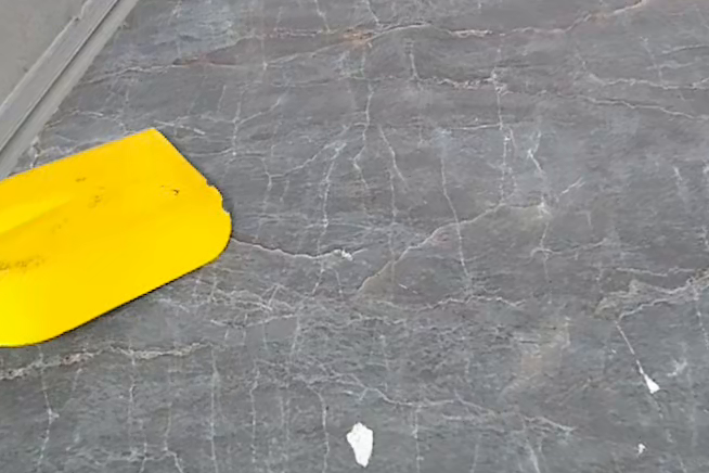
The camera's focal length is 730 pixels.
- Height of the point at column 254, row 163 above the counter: 0.0 in
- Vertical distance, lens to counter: 6.1 in
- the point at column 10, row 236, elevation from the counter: 0.8 in
